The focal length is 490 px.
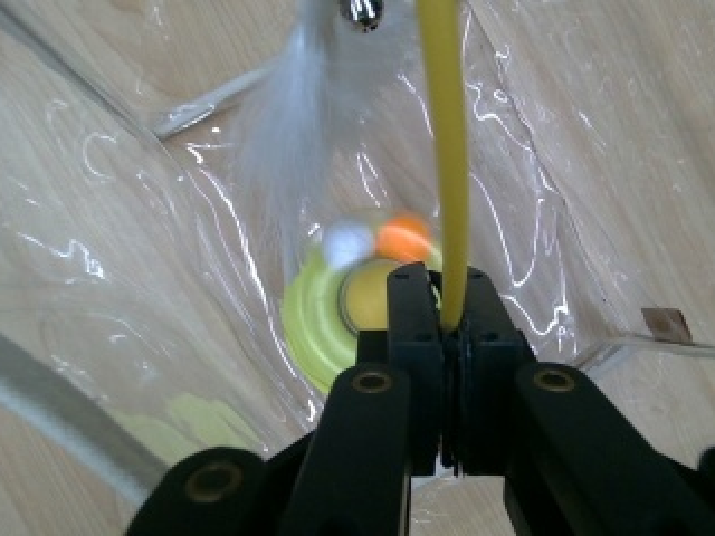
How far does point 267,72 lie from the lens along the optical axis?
27.9 cm

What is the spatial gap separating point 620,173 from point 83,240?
31.2cm

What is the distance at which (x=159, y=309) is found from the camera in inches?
10.71

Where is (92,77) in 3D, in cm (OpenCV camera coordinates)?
(-14.3, -10.4, 27.4)

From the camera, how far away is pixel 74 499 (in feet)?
0.87

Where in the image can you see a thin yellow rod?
(443, 135)

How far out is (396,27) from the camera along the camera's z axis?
28.1 cm

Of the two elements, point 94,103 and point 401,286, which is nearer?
point 401,286

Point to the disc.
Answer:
(313,320)

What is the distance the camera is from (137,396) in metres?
0.27

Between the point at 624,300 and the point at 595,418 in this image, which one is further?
the point at 624,300

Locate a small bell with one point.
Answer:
(360,10)

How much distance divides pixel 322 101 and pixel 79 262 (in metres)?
0.16

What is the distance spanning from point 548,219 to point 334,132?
0.14 m

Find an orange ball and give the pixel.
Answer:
(405,237)

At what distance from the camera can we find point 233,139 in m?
0.28

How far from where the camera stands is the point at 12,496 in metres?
0.27

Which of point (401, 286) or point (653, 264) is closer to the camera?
point (401, 286)

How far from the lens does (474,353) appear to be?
7.7 cm

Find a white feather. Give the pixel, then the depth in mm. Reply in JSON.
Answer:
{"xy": [298, 123], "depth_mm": 279}

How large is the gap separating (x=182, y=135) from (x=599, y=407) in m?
0.27

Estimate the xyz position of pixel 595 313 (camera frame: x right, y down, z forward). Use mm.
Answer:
(144, 28, 283)
